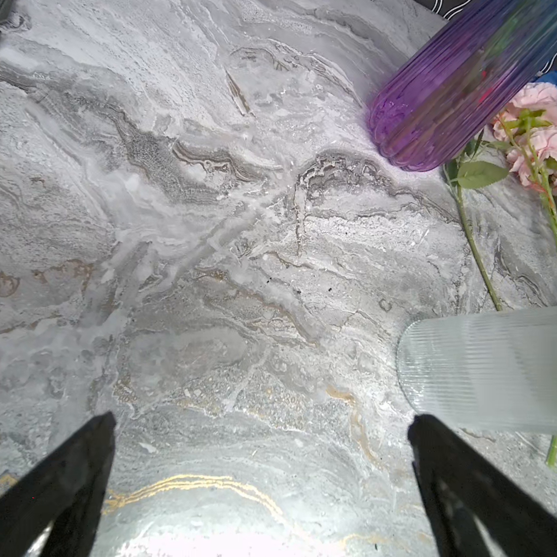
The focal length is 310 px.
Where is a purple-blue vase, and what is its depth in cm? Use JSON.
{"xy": [502, 39], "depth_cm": 23.8}
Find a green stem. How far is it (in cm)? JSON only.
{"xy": [459, 196], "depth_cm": 37.0}
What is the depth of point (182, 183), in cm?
26.7
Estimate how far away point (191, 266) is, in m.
0.249
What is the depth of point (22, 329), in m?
0.202
